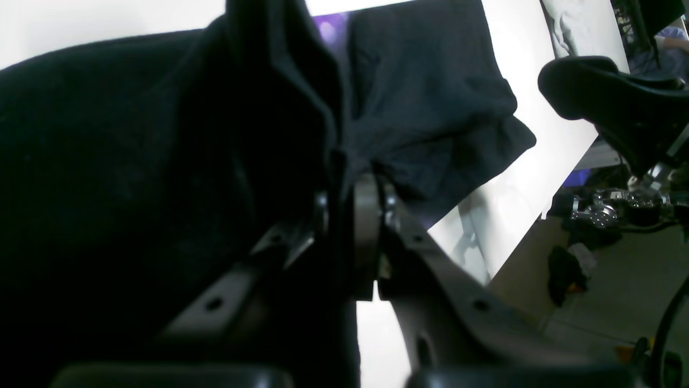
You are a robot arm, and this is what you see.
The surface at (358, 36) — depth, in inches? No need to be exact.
8 inches

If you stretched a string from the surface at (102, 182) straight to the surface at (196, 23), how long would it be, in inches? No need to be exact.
4 inches

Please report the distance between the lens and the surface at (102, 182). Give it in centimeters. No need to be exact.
12 centimeters

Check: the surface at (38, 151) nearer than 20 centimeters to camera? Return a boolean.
true

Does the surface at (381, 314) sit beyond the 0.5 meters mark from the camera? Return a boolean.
false

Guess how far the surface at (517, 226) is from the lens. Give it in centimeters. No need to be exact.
37 centimeters

